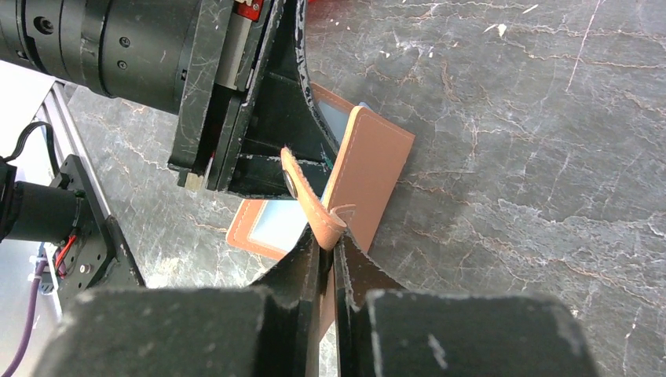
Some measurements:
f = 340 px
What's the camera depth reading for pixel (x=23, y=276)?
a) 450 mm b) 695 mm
a)
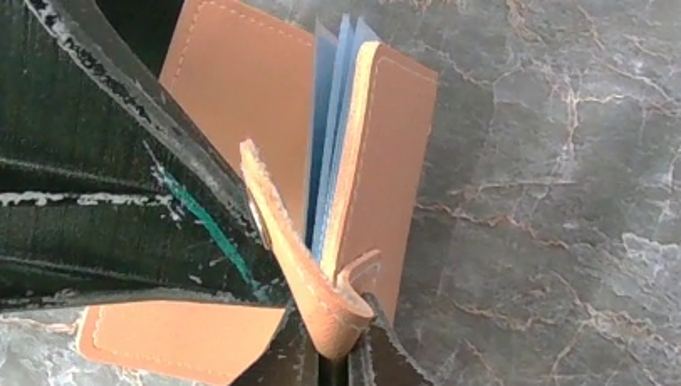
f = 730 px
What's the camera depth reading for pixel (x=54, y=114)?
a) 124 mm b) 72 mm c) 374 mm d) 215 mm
a)
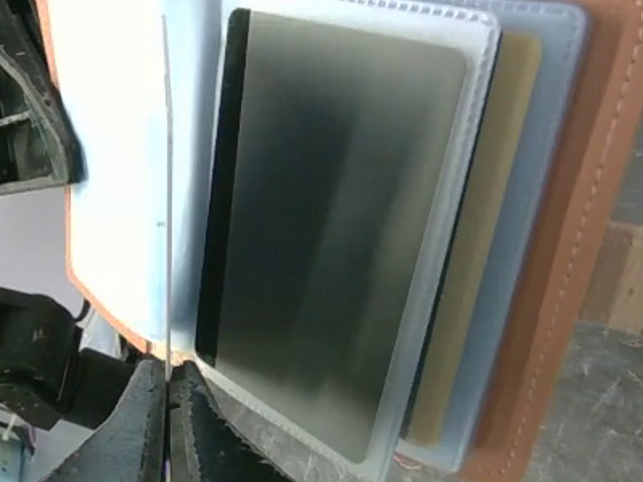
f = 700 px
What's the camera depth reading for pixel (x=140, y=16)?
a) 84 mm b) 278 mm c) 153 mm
c)
